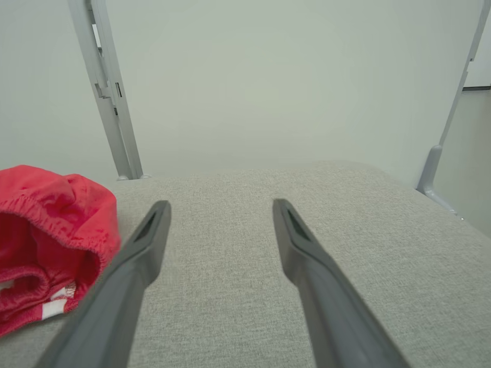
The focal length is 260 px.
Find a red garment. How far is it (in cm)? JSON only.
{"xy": [43, 206], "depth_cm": 20.3}
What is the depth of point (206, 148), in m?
0.75
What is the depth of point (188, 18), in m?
0.59
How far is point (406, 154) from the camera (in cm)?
81.8
